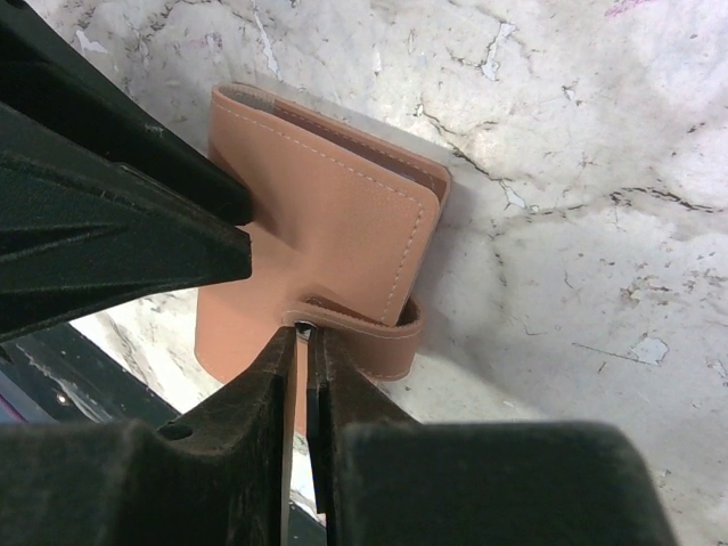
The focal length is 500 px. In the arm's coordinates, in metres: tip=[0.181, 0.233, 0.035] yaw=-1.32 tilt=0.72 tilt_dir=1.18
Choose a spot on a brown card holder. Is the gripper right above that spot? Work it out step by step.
Brown card holder: pixel (350, 193)
Spot straight below the gripper: (347, 304)
Gap right in the image ≈ 0.010 m
Gap up in the image ≈ 0.045 m
Image right, in the arm's axes = (cos(yaw), sin(yaw)) = (cos(-1.32), sin(-1.32)) = (0.248, -0.969)
Image up, in the arm's axes = (-sin(yaw), cos(yaw)) = (0.969, 0.248)
Move = gap right × image right + gap up × image up = 0.010 × (0.248, -0.969) + 0.045 × (0.969, 0.248) = (0.046, 0.001) m
New position = tip + move = (0.181, 0.233) + (0.046, 0.001) = (0.227, 0.234) m
Length of the move = √(0.046² + 0.001²) = 0.046 m
Lined up (within 0.02 m)? 0.046 ≥ 0.02, so no
